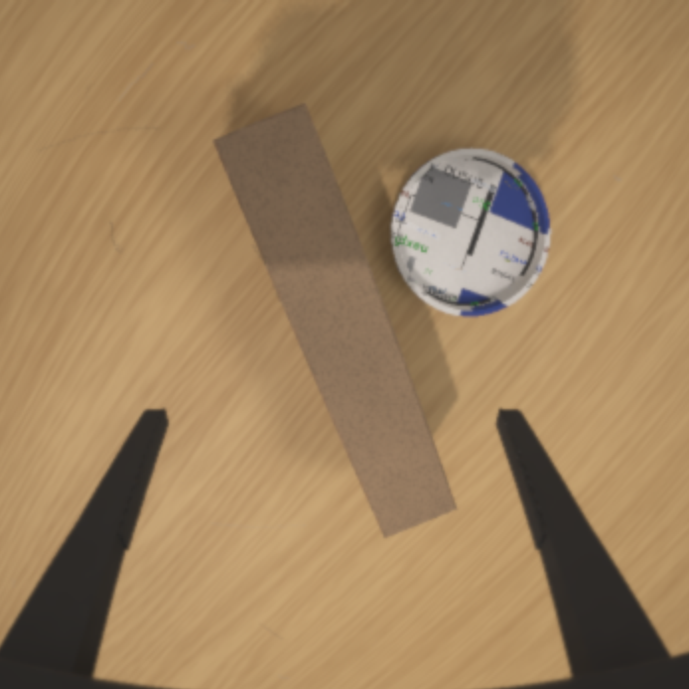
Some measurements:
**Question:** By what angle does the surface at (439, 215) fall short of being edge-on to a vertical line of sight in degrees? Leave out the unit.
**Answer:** 90

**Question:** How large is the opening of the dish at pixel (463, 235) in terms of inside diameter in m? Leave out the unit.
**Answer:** 0.051

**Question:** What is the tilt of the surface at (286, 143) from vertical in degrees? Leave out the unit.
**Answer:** 90

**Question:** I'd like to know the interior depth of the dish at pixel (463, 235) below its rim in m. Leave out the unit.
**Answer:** 0.007

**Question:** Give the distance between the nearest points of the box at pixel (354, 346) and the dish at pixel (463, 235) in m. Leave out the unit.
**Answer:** 0.012

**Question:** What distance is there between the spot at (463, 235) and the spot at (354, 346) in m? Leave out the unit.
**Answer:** 0.063

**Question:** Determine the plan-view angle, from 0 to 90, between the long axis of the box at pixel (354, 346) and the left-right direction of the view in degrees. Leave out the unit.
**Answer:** 69

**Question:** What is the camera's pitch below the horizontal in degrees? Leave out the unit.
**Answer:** 72

